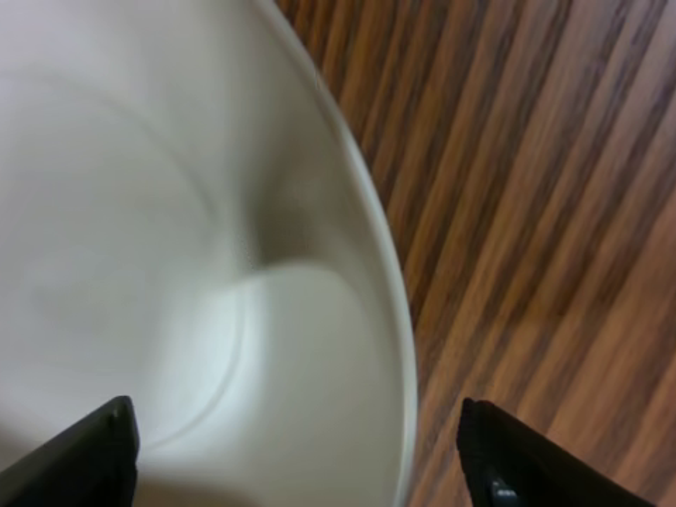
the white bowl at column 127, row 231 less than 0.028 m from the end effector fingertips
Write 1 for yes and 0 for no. 0
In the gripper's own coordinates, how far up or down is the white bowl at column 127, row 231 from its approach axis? up by 0.026 m
